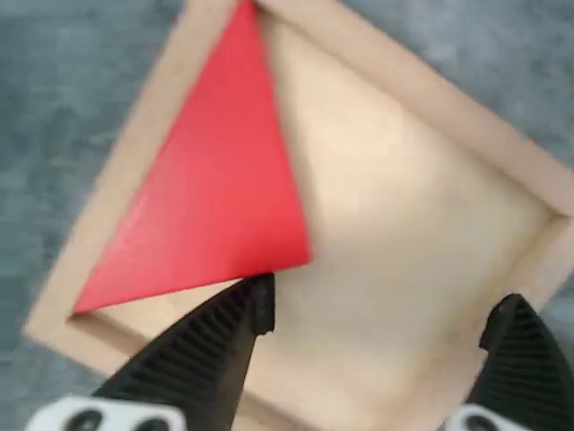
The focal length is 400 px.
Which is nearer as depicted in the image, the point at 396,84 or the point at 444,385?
the point at 396,84

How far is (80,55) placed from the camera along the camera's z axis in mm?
104

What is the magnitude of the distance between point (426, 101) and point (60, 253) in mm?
112

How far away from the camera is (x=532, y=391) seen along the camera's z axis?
81 millimetres

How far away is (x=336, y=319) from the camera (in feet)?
0.42

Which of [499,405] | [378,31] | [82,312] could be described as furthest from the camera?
[82,312]

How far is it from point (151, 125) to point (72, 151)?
23 millimetres

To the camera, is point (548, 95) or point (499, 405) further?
point (548, 95)

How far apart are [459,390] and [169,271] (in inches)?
3.95

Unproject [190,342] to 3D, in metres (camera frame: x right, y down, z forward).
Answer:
(-0.024, 0.029, 0.093)

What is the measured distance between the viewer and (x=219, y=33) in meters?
0.10

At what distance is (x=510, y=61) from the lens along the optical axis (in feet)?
0.35

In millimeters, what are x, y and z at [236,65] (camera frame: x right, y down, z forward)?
(-16, -39, 106)

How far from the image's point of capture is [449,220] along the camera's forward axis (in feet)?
0.39

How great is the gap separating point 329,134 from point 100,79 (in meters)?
0.06

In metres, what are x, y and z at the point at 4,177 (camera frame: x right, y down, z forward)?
(-0.081, -0.011, 0.112)

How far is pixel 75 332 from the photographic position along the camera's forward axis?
12.5cm

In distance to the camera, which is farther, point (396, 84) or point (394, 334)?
point (394, 334)

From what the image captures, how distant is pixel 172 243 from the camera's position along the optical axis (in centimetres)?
11.9

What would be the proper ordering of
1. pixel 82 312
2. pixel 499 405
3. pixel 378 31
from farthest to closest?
pixel 82 312, pixel 378 31, pixel 499 405

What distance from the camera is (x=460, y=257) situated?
0.400ft

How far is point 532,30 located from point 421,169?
0.04m

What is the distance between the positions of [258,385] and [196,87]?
0.314 feet
